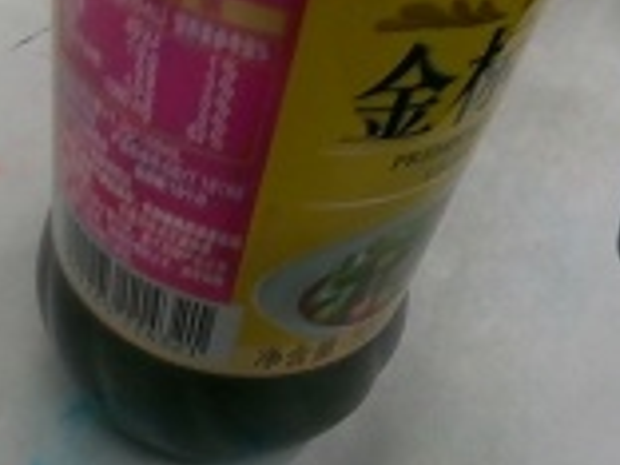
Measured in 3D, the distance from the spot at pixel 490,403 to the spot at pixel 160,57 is 13.2 cm.
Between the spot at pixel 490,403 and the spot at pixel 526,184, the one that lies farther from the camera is the spot at pixel 526,184.
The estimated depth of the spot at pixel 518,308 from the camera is 23.3 cm.
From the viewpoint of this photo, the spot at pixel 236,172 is 12.7 cm away.
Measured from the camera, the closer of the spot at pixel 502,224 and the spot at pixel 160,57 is the spot at pixel 160,57.
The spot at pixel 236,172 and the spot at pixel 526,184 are 15.2 cm apart.
